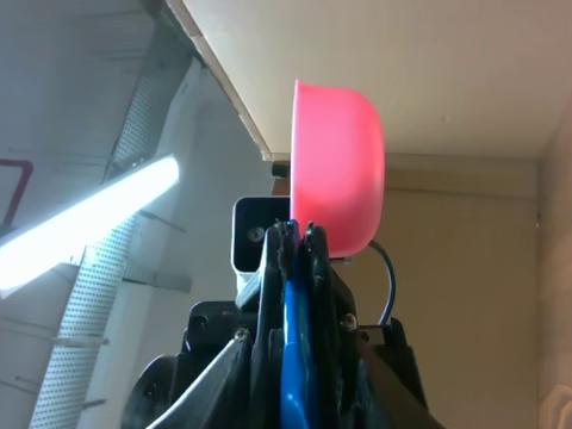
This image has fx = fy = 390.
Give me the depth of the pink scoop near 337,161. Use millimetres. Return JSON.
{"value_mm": 132}
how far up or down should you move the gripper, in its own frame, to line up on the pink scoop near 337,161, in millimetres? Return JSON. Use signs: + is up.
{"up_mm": 32}
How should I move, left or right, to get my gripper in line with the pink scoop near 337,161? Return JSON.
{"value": "right"}
